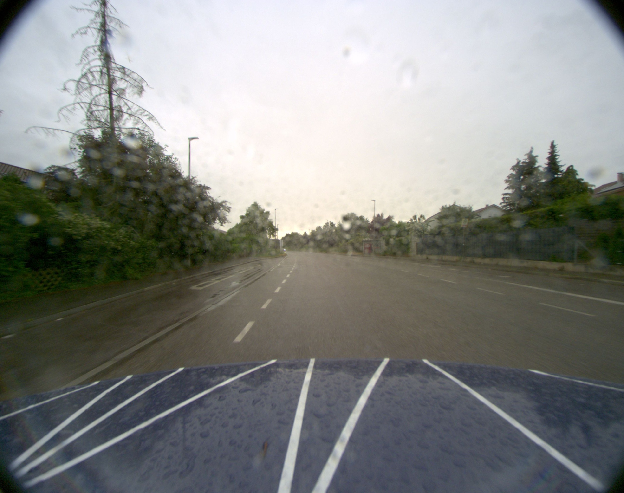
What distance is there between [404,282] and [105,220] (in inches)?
495

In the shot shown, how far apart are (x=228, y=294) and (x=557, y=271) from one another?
1493cm

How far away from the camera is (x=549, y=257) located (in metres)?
10.9

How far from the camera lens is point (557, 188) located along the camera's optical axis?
81.3 feet

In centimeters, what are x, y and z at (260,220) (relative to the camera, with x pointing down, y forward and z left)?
(-623, 4827, 1157)

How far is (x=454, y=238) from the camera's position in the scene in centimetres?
1799

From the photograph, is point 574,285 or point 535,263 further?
point 535,263

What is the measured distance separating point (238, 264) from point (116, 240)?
35.0ft

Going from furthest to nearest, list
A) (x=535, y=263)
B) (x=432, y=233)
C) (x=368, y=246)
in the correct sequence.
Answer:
(x=368, y=246) > (x=432, y=233) > (x=535, y=263)

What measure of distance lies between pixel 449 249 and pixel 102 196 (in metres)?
23.3

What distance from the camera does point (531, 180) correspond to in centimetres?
1959

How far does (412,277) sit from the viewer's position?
11.0m

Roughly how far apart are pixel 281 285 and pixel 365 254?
25.9 metres

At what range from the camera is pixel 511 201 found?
20.7 m

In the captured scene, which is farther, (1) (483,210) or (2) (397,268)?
(1) (483,210)

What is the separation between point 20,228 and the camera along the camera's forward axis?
5805 millimetres

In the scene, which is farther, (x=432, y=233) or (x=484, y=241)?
(x=432, y=233)

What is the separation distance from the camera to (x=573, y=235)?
32.9 feet

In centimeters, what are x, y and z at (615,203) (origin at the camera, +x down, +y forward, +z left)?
(-195, 939, -1296)

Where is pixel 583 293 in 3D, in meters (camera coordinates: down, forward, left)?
(1.35, 6.71, -8.28)

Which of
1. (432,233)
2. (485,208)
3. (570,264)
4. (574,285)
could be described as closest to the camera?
(574,285)

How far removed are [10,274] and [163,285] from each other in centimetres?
363

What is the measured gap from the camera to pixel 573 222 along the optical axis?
993 cm
